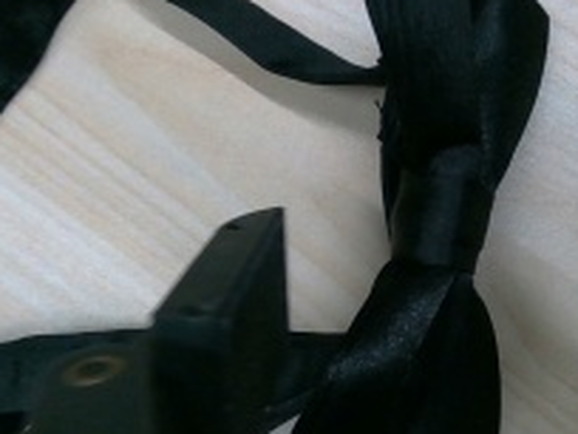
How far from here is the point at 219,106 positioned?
0.133 meters

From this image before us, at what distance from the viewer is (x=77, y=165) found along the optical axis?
137mm

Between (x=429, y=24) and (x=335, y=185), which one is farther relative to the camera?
(x=335, y=185)

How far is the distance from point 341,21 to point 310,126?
0.076 ft

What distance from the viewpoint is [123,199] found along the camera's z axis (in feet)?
0.442

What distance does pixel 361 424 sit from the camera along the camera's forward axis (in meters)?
0.100

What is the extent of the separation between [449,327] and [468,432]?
0.074 feet

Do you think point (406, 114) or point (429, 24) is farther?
point (406, 114)

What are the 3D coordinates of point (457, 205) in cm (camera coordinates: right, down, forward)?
(2.9, -0.2, 10.2)

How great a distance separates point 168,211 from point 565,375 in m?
0.087

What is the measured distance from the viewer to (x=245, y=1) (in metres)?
0.132

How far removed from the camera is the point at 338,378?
0.089 metres

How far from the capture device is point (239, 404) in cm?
7.1

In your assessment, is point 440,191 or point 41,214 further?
point 41,214

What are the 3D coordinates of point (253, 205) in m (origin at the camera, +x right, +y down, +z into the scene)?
(-0.007, -0.002, 0.130)

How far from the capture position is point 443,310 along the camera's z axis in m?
0.101

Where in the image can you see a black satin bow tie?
(446, 89)

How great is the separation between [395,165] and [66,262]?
0.071 m
